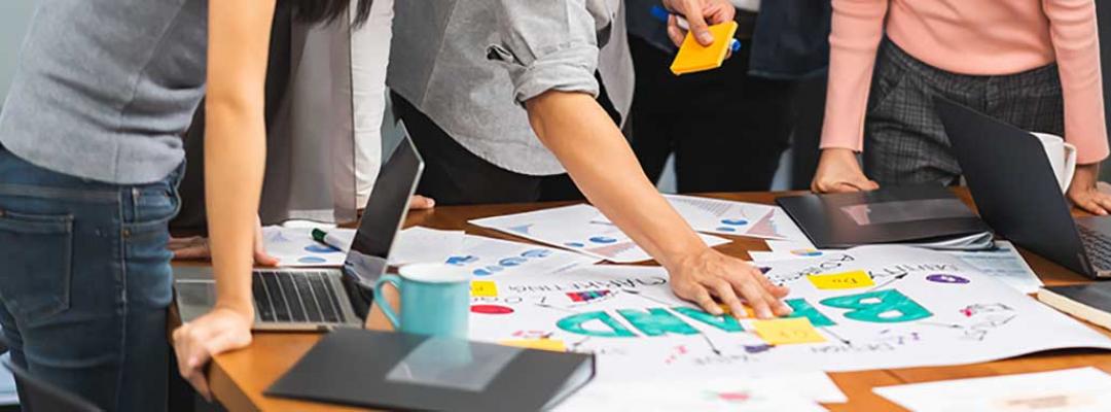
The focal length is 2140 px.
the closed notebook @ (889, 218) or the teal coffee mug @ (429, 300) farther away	The closed notebook
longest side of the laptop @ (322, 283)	0.4 metres
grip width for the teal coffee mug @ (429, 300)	0.1 metres
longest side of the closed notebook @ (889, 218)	0.3 metres
